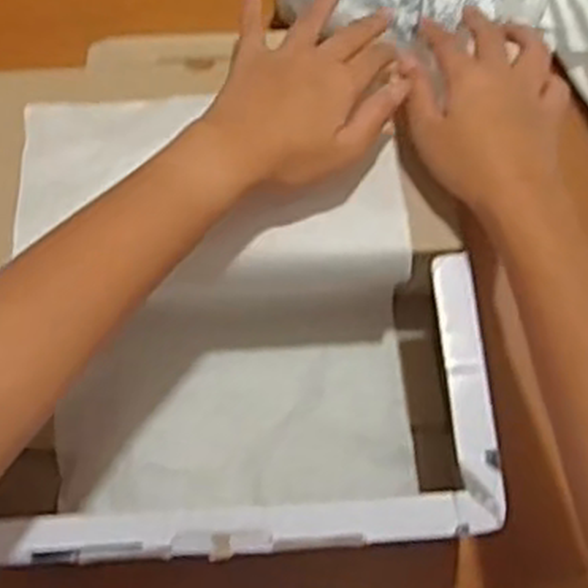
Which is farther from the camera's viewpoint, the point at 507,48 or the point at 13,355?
the point at 507,48

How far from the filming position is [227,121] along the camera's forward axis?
458 mm

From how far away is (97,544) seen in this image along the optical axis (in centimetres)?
46.9

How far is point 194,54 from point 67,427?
24.3 centimetres

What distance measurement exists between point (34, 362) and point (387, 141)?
0.26 metres

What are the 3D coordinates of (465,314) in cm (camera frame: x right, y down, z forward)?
(9.0, 1.0, 50.6)

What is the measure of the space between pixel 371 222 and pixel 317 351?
0.382 feet

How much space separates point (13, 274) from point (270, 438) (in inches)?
9.25

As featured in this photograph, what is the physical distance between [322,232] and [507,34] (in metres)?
0.17

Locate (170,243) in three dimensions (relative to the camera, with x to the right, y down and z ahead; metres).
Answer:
(-0.056, -0.023, 0.418)

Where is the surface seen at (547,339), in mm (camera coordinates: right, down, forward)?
(118, 21, 448)

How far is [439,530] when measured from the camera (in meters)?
0.48

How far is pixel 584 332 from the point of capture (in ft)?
1.44

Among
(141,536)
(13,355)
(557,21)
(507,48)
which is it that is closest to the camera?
(13,355)

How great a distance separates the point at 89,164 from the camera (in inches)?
20.76

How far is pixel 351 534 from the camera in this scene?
47.5cm

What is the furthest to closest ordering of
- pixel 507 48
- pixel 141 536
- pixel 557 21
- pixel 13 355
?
1. pixel 557 21
2. pixel 507 48
3. pixel 141 536
4. pixel 13 355

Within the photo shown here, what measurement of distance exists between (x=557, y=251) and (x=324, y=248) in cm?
12.2

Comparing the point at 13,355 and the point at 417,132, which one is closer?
the point at 13,355

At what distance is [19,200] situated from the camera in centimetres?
51.4

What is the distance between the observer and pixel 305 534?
1.543 ft

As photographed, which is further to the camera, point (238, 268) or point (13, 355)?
point (238, 268)

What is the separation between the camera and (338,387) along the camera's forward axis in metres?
0.58
